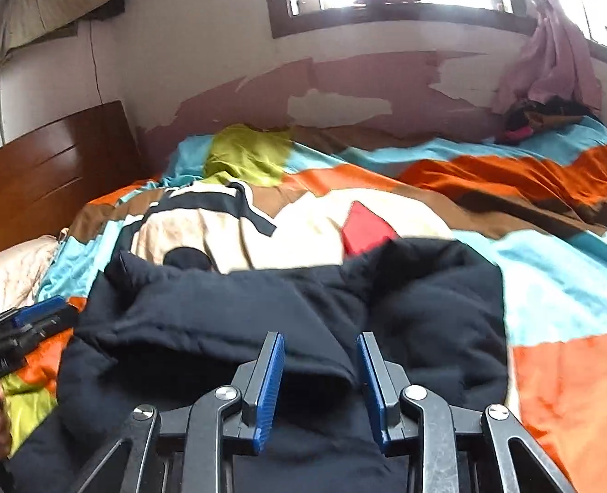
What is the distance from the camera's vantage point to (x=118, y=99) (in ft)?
3.455

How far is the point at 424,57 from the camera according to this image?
70.1 centimetres

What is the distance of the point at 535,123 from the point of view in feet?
1.705

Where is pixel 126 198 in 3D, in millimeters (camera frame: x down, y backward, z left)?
(-146, -683, 507)

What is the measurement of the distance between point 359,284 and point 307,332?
0.068 m

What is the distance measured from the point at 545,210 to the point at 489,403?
412 millimetres

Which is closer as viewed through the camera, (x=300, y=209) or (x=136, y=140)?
(x=300, y=209)

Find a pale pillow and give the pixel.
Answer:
(4, 275)

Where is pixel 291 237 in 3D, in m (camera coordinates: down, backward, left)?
(-0.013, -0.404, 0.017)

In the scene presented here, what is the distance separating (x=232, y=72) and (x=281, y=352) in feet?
3.704

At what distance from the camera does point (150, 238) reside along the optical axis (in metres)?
0.435

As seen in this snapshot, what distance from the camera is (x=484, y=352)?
0.161 meters

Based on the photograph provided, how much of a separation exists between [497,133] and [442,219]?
660 mm

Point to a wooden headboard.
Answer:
(40, 170)

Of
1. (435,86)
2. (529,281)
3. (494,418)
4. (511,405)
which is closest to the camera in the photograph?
(494,418)

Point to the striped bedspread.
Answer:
(575, 270)

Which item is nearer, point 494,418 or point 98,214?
point 494,418

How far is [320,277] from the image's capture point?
0.765 feet

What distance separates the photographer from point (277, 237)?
0.402 meters

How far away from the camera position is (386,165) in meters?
0.609
